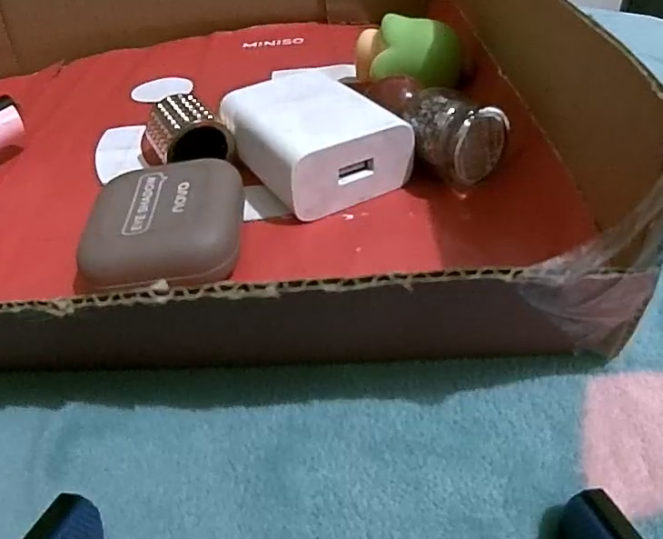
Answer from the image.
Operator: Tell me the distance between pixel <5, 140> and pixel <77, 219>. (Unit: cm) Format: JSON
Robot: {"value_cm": 7.7}
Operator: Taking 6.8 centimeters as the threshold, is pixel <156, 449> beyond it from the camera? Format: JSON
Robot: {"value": true}
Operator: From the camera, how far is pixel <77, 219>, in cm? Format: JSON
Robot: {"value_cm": 18.7}
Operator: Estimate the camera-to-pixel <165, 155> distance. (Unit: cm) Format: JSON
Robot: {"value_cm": 18.4}
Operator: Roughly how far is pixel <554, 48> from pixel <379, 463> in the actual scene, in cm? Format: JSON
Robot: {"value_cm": 12.2}
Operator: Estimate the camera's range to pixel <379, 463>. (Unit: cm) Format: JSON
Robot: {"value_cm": 11.8}
